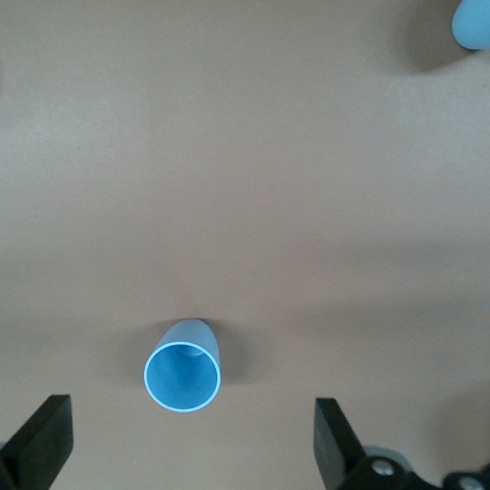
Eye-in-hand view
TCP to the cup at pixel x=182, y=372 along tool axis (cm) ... 31.6
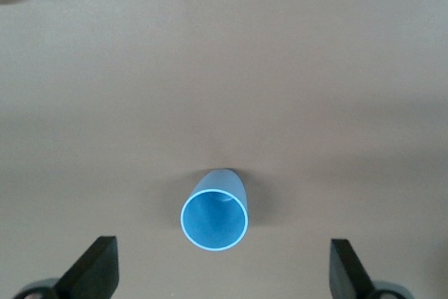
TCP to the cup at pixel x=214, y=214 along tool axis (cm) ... 31.4
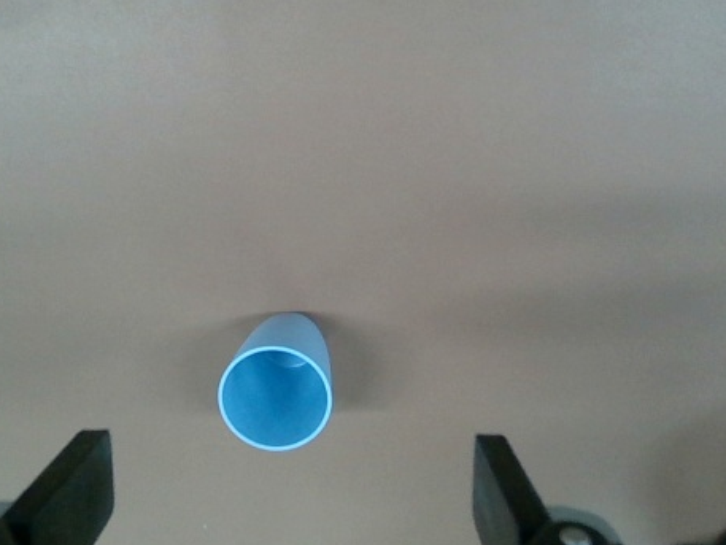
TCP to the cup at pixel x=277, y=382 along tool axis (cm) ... 32.8
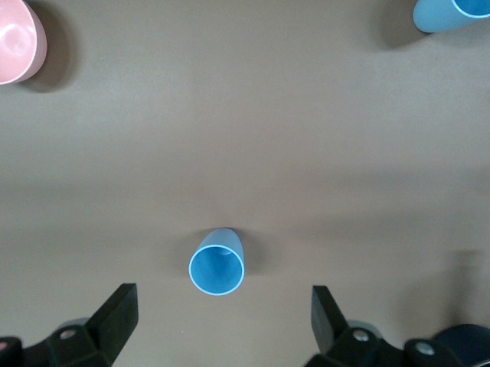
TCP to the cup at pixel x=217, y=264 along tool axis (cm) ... 32.0
